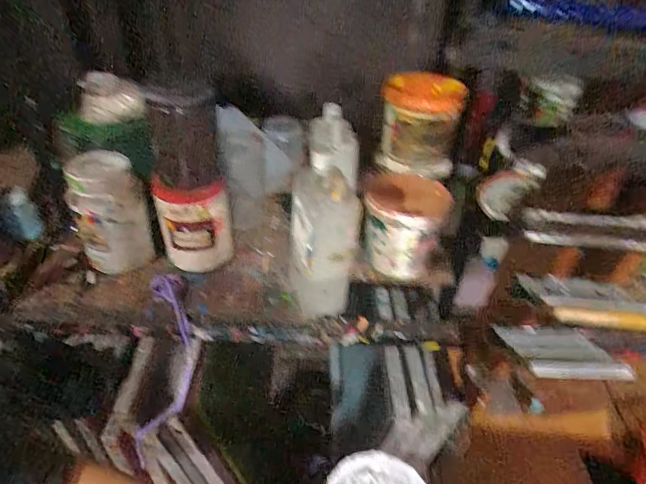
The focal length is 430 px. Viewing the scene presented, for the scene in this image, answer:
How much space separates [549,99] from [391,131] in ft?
0.81

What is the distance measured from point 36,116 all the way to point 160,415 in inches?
20.20

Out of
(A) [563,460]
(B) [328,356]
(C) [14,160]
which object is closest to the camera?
(C) [14,160]

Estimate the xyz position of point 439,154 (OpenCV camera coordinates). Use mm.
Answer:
(195, -147, 717)

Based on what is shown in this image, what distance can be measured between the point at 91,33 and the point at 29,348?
1.550 ft

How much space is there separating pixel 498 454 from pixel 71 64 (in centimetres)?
132.5

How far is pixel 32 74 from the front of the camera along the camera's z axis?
661 mm

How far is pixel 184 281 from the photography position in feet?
2.13

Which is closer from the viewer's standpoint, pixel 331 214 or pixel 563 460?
pixel 331 214

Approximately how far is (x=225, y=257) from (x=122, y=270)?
0.507ft

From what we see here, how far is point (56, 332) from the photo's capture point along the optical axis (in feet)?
2.03

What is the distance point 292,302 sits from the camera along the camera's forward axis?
644 mm

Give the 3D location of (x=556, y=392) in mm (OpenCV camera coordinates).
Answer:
(701, 454, 1283)

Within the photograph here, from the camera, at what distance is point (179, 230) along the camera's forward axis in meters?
0.62

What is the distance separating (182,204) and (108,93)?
0.24m

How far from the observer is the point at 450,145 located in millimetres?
687

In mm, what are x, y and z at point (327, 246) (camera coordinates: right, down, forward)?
(6, 6, 549)

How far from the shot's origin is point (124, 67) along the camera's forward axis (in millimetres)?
653

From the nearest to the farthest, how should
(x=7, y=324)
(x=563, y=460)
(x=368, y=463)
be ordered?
(x=368, y=463)
(x=7, y=324)
(x=563, y=460)

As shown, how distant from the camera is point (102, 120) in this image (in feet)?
2.23

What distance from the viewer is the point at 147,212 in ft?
2.08

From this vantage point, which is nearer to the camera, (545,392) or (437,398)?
(437,398)
